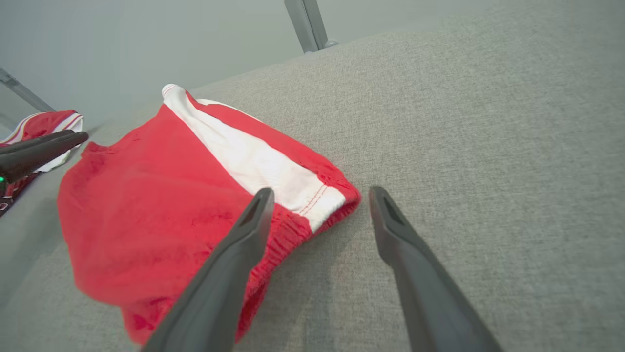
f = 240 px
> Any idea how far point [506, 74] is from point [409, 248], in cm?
Best guess: 17.1 centimeters.
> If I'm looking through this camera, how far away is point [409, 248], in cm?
Its depth is about 7.3 centimeters.
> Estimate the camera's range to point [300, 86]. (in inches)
Roughly 9.7 inches.
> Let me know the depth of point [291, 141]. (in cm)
18.4 centimeters.
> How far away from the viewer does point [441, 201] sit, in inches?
About 4.9 inches.
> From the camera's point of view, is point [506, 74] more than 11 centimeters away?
yes
